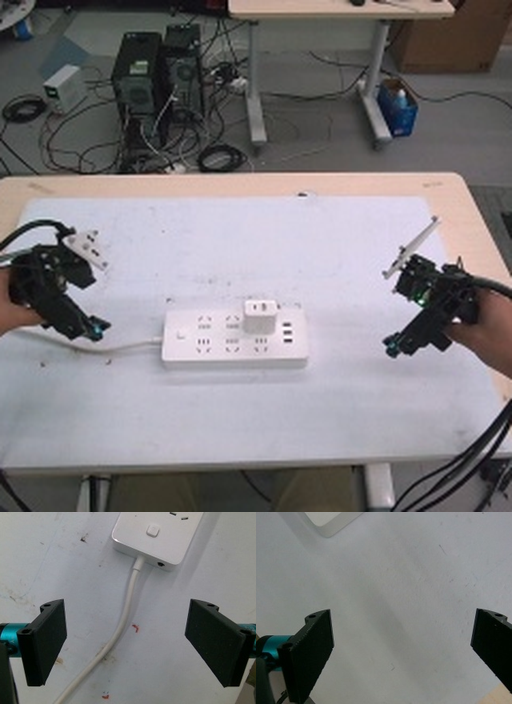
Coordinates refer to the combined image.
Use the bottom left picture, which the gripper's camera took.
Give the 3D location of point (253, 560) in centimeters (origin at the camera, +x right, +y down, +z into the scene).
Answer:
(15.3, -5.9, 22.8)

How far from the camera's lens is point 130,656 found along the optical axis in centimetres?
22.3

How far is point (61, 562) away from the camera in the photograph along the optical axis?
0.227m

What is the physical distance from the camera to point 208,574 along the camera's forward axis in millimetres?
227

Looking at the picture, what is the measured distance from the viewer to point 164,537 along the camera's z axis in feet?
0.653

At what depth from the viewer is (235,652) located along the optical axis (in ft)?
0.245

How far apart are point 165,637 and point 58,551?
7.16 inches

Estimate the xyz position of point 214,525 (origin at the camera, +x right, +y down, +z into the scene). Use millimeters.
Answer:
(109, -104, 229)

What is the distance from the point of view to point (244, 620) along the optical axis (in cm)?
22.6

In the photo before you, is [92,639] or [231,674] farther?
[92,639]

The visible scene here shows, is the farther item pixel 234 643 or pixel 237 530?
pixel 237 530

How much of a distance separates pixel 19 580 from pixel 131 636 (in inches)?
6.73

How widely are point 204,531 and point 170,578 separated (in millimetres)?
72

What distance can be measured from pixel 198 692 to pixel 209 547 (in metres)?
0.181

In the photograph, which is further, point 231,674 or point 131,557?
point 131,557

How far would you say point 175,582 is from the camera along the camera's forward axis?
0.227 metres

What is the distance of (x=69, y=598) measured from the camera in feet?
0.740
